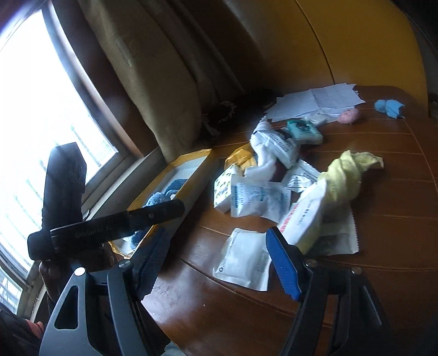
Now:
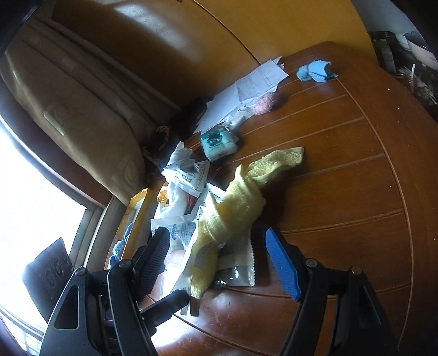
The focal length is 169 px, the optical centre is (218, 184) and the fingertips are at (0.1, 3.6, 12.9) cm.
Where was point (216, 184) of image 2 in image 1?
[309, 163]
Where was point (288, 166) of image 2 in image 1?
[378, 165]
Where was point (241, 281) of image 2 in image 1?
[344, 248]
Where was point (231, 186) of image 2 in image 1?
[344, 163]
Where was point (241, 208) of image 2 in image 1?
[355, 181]
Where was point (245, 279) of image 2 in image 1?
[348, 246]
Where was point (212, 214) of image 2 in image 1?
[339, 176]
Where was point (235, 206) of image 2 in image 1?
[352, 177]
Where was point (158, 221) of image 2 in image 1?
[240, 179]
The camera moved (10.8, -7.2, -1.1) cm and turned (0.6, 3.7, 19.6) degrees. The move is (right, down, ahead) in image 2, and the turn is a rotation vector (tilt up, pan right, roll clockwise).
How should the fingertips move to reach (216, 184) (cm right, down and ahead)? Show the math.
Match in image 1: (309, 163)
Lens distortion: too large to triangulate
Depth by eye ~ 24.8 cm
Right of the camera = (x - centre x) * depth / focal length = (216 - 218) * 24.8 / 169 = -0.3 cm
Down from the camera = (y - centre y) * depth / focal length = (184 - 184) * 24.8 / 169 = 0.0 cm
Offset = (right, down, depth) - fingertips = (-0.3, 0.0, 24.8) - (0.1, 3.6, 12.9) = (-0.4, -3.6, 11.9) cm
Is that point where the fingertips would close? no
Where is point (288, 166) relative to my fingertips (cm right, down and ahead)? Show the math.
Match in image 1: (378, 165)
Lens distortion: too large to triangulate
Depth by eye ~ 16.9 cm
Right of the camera ~ 7.5 cm
Down from the camera ~ -1.8 cm
Offset = (right, down, depth) - fingertips = (7.5, -1.8, 16.9) - (0.1, 3.6, 12.9) = (7.4, -5.4, 4.0) cm
Is that point where the fingertips would close? no
